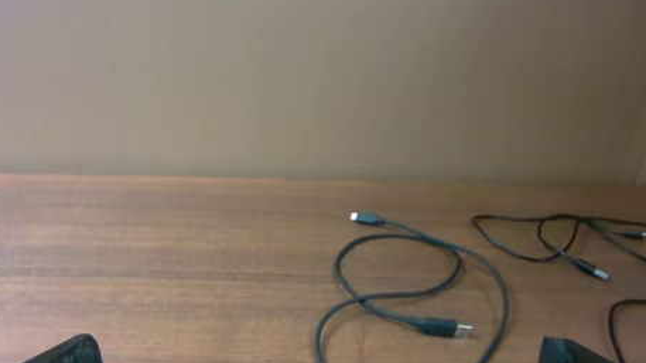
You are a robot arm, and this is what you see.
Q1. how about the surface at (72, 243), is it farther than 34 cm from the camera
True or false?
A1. true

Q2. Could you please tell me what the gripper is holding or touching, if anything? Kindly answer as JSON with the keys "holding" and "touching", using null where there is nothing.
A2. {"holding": null, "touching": null}

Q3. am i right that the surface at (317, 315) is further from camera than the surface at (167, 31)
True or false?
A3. false

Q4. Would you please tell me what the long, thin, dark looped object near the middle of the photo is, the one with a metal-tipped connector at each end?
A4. A USB cable

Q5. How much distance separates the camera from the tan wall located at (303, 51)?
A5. 58.1 cm

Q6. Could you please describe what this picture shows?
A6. Dark cables with metal-tipped connectors lie on a brown wood-grain surface in front of a plain beige wall, with the dark tips of a gripper just visible at the bottom corners.

